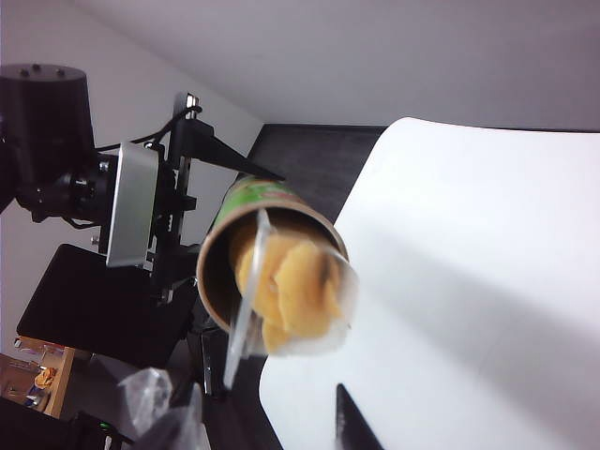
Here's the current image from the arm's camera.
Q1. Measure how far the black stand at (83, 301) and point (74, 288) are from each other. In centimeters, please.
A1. Around 6.4 centimeters.

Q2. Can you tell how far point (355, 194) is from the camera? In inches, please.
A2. Its depth is about 25.6 inches.

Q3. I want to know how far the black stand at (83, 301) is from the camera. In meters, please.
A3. Approximately 1.714 meters.

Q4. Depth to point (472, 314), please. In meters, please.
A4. 0.386 meters or so.

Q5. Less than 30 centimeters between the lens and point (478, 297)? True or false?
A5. false

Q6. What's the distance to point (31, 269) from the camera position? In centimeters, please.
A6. Its depth is about 252.6 centimeters.

